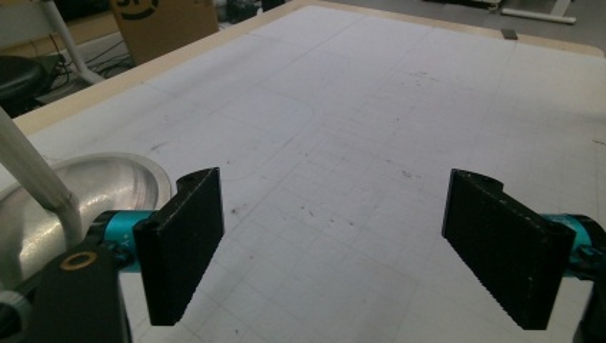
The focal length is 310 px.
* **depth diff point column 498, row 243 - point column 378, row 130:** -0.240 m
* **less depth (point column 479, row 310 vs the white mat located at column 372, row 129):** point column 479, row 310
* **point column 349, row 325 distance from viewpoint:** 0.177 m
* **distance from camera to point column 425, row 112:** 0.344 m
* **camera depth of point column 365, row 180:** 0.265 m
